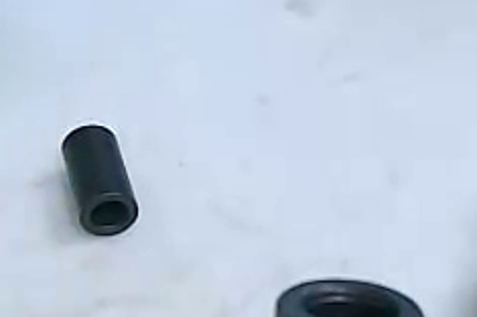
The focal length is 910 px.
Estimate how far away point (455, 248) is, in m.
0.293
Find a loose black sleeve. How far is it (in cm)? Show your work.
Location: (102, 183)
Opposite edges: (83, 127), (115, 234)
Span in pixels = sqrt((115 - 83)^2 + (234 - 127)^2) = 112 px
Physical span ≈ 3.6 cm
Distance from the camera = focal length * physical span / span in pixels = 910 * 3.6 / 112 = 29.2 cm
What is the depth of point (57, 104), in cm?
31.9
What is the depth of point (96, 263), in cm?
27.4
